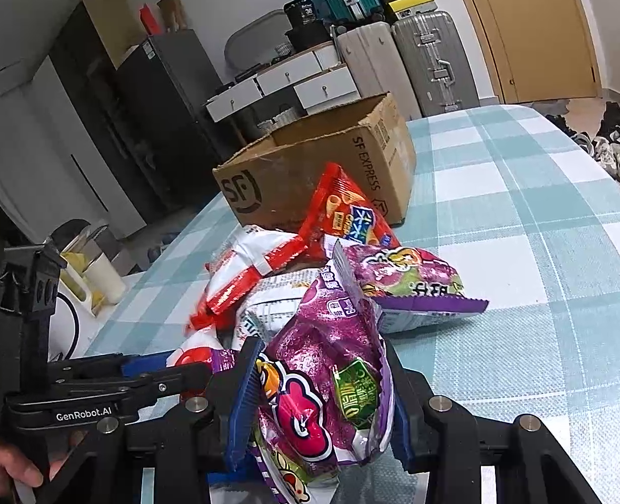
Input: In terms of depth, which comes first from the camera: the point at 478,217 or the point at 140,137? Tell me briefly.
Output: The point at 478,217 is nearer the lens.
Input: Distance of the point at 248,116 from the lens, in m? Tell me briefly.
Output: Its depth is about 2.21 m.
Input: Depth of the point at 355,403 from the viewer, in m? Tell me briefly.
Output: Its depth is about 0.10 m.
